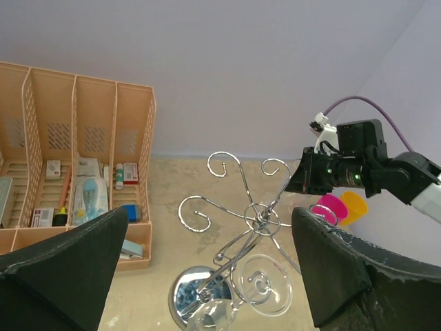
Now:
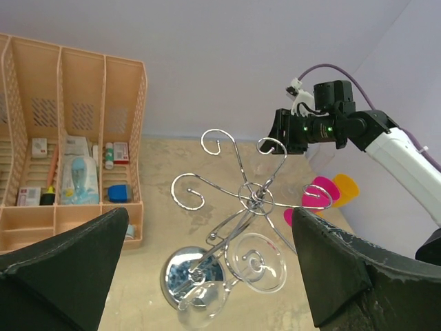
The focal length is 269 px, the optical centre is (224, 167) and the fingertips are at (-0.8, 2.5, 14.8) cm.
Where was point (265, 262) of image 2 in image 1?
[271, 284]
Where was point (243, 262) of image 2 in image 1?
[249, 284]
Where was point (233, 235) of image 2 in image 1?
[240, 255]
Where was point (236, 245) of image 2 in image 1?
[241, 266]
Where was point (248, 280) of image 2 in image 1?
[253, 302]
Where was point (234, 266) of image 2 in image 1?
[239, 288]
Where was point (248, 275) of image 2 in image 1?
[253, 297]
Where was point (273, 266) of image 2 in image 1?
[278, 288]
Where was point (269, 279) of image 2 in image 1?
[275, 301]
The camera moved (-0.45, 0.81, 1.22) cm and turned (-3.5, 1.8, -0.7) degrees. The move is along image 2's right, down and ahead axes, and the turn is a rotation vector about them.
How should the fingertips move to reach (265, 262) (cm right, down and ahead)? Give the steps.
Same point in image 1: (271, 284)
Lens distortion: small
Without the rotation = (271, 284) rotated by (3.5, -1.8, 0.7) degrees = (260, 265)
Disparity in x = 260 - 265 = -5 px, too small to triangulate
Depth ≈ 30.8 cm
Right of the camera = (x - centre x) · depth / focal length = (265 - 224) · 30.8 / 269 = 4.7 cm
Down from the camera = (y - centre y) · depth / focal length = (262 - 167) · 30.8 / 269 = 10.9 cm
From the fingertips = (right, down, depth) - fingertips = (4.7, 10.9, 30.8) - (-0.8, 2.5, 14.8) = (5.5, 8.4, 16.0) cm
Between the fingers? no
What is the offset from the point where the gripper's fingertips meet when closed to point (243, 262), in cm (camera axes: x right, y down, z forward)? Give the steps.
Same point in image 1: (249, 284)
Lens distortion: small
Without the rotation = (249, 284) rotated by (3.5, -1.8, 0.7) degrees = (239, 265)
Disparity in x = 239 - 243 = -4 px, too small to triangulate
Depth ≈ 29.9 cm
Right of the camera = (x - centre x) · depth / focal length = (243 - 224) · 29.9 / 269 = 2.1 cm
Down from the camera = (y - centre y) · depth / focal length = (262 - 167) · 29.9 / 269 = 10.6 cm
From the fingertips = (right, down, depth) - fingertips = (2.1, 10.6, 29.9) - (-0.8, 2.5, 14.8) = (2.9, 8.1, 15.1) cm
Between the fingers? no
